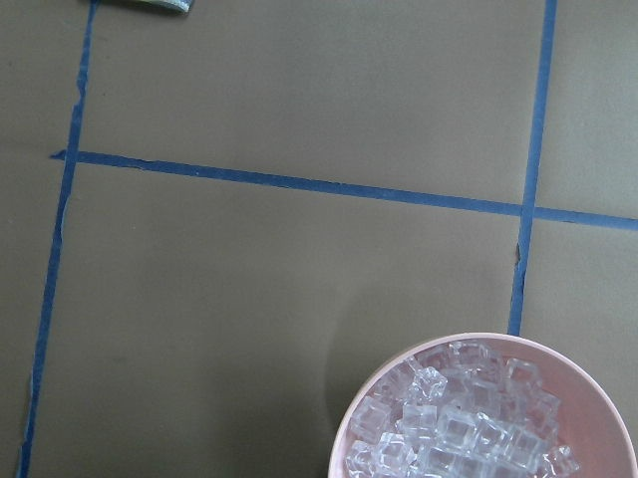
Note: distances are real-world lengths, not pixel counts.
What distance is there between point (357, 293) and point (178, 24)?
0.289m

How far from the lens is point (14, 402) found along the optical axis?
0.402 m

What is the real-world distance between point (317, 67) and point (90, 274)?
27.2 centimetres

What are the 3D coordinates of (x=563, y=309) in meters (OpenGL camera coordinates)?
(0.211, -0.062, -0.398)

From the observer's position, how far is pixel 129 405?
0.401 m

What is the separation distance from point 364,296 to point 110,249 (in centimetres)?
22.7

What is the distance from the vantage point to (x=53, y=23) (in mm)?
415

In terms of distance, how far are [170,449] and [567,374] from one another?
1.060 feet

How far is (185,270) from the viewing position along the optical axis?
40.5 centimetres

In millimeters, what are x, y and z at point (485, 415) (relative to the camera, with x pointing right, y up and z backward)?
(123, -132, -341)

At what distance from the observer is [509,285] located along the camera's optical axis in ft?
1.311

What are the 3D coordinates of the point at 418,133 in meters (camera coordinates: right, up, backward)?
(0.086, 0.091, -0.406)

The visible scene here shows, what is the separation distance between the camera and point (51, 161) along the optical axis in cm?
41.0

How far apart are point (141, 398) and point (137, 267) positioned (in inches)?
4.51

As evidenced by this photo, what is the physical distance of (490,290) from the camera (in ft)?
1.311

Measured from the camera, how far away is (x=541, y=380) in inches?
13.67

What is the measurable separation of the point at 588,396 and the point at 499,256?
0.427 feet

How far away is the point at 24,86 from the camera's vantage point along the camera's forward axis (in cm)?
41.3
